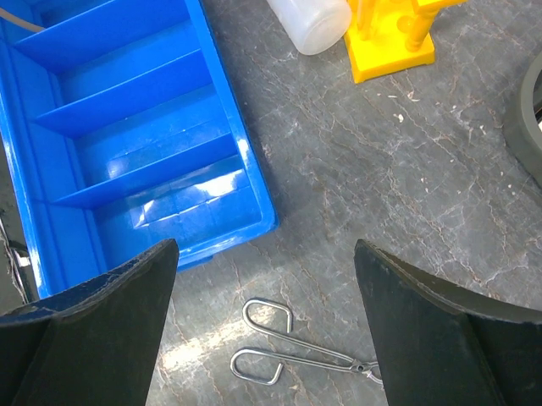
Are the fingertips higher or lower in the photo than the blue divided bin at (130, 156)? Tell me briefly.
In the photo, the fingertips appear lower than the blue divided bin at (130, 156).
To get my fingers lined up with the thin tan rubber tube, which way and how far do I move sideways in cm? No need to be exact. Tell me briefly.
Around 23 centimeters left.
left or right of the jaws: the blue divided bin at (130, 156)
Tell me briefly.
Left, I think.
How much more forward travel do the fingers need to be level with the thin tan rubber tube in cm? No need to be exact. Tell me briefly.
The thin tan rubber tube: 27 centimeters.
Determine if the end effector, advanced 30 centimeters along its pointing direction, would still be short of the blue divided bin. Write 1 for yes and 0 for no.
0
